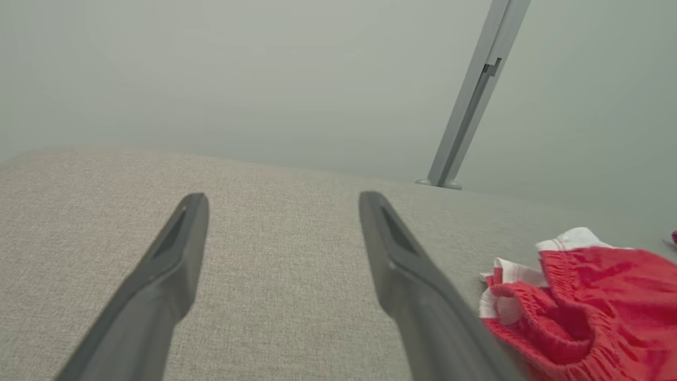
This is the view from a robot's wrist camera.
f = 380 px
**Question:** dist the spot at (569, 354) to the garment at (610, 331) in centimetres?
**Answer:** 3.0

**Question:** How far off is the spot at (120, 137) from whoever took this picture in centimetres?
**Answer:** 66.5

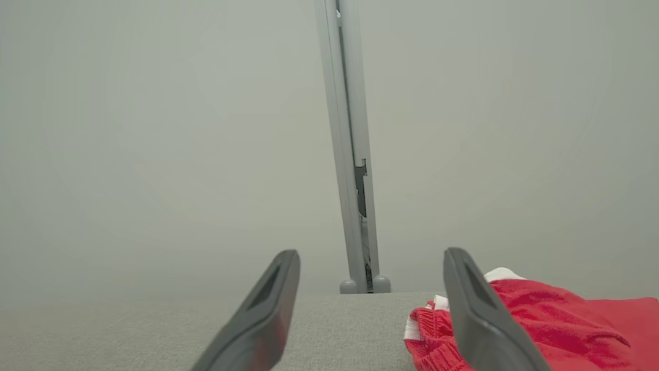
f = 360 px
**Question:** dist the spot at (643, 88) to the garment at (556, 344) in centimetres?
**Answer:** 56.9

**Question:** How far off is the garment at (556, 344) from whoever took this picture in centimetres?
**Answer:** 24.2

